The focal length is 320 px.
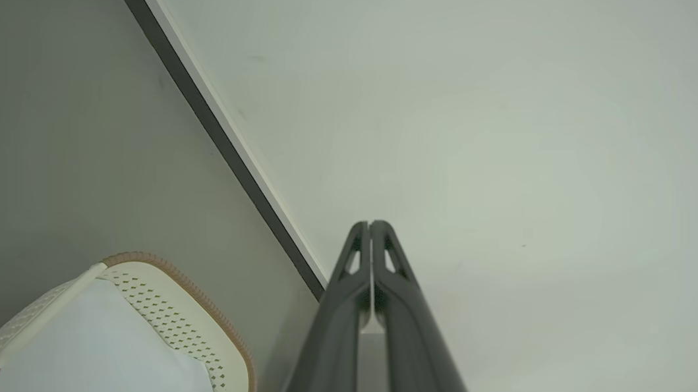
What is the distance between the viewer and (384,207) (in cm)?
77.2

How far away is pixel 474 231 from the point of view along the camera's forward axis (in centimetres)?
76.3

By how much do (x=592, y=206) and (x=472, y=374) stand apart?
0.699 metres

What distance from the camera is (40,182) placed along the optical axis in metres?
0.432

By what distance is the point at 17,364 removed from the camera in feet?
1.011

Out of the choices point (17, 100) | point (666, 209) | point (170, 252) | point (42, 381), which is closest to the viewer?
point (42, 381)

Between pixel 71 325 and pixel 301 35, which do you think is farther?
pixel 301 35

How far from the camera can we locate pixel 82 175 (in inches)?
19.06

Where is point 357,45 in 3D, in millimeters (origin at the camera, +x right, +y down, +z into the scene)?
(16, -280, 602)

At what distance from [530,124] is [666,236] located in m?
0.444

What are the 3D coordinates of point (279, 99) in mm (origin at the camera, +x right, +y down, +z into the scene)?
(-143, -201, 681)

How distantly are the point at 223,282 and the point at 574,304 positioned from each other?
2.925 ft

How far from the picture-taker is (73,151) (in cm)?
48.1

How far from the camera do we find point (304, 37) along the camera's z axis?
24.08 inches

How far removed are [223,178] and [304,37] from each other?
1.187 feet

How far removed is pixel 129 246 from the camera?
1.704ft

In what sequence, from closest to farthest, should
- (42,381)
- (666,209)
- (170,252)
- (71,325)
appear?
1. (42,381)
2. (71,325)
3. (170,252)
4. (666,209)

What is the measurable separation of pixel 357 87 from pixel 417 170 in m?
0.218

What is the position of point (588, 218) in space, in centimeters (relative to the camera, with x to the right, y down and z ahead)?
(54.3, 5.1, 69.4)

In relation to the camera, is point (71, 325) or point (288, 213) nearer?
point (71, 325)

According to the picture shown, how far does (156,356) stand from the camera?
449mm

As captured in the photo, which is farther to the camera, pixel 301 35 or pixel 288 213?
pixel 288 213

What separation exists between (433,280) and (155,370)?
656 mm
